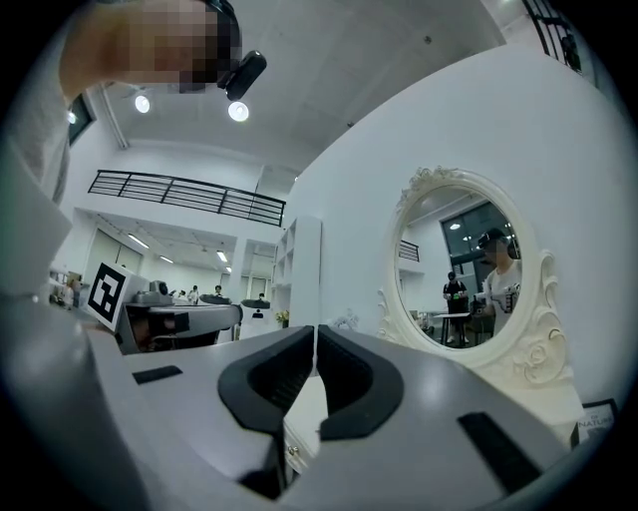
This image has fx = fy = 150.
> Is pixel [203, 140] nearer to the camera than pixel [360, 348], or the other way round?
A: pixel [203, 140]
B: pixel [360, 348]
B
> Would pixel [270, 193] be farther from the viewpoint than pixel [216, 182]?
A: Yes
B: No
A
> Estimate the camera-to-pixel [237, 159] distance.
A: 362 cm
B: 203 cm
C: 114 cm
A
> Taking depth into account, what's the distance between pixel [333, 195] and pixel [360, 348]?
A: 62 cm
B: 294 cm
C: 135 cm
C
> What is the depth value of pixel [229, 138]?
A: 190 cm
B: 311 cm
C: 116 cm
B
